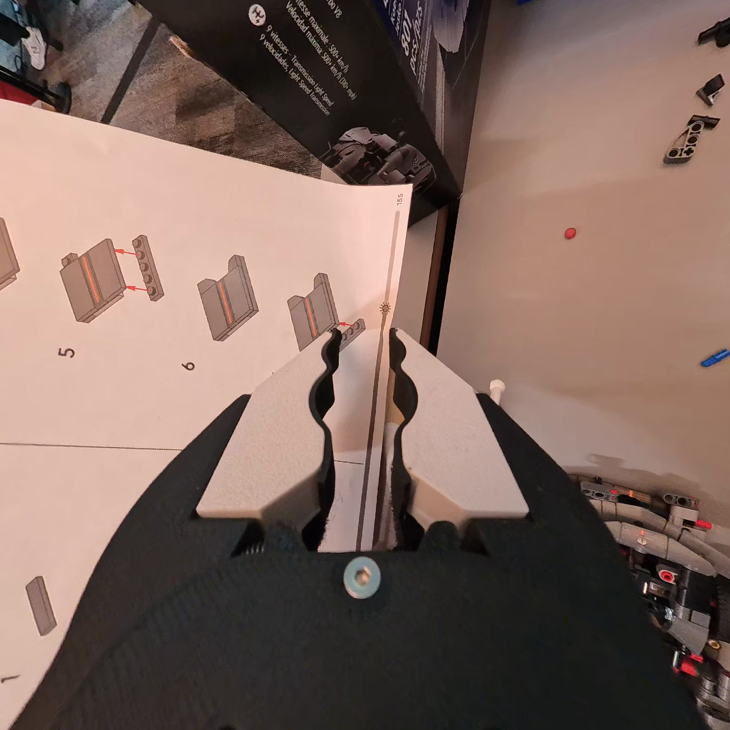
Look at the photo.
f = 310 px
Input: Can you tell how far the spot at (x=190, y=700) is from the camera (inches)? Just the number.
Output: 1.5
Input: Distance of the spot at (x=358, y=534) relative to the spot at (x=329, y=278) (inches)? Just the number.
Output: 4.8
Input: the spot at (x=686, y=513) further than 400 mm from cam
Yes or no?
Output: no
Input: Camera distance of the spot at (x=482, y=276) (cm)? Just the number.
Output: 29.6
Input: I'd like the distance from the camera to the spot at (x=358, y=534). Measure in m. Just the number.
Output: 0.144
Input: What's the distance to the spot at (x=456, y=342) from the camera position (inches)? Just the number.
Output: 12.2
